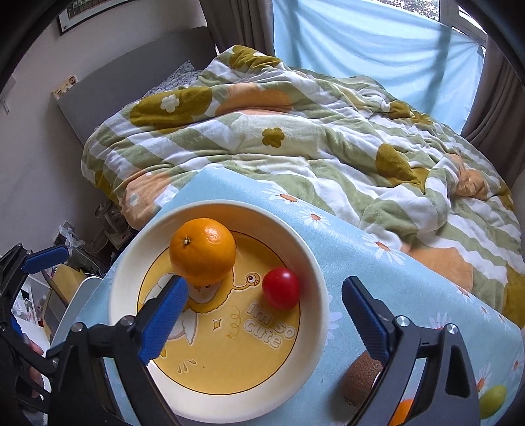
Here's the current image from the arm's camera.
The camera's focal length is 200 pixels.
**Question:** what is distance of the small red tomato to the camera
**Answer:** The depth is 0.149 m.

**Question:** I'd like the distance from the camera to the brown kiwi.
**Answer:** About 0.101 m.

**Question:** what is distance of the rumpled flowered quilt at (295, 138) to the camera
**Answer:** I'd say 0.522 m.

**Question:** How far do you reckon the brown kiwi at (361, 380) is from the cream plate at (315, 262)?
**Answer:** Best guess: 0.104 m.

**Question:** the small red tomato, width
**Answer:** It's about 0.030 m across.

